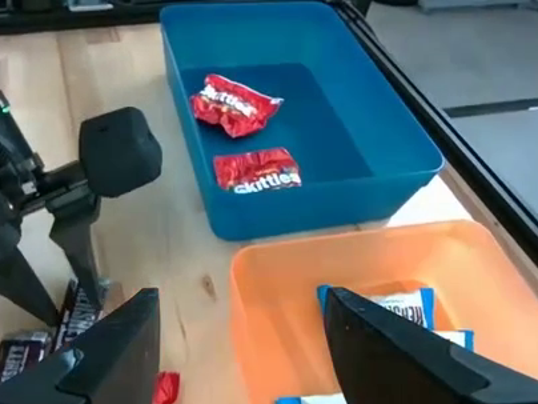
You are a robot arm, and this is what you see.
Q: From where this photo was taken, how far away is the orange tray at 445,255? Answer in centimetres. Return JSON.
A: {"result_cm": 31.7}
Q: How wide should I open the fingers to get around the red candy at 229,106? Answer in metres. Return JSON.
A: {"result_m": 0.071}
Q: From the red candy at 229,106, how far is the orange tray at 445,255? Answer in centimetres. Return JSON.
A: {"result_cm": 23.1}
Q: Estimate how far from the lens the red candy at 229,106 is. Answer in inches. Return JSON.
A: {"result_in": 16.4}
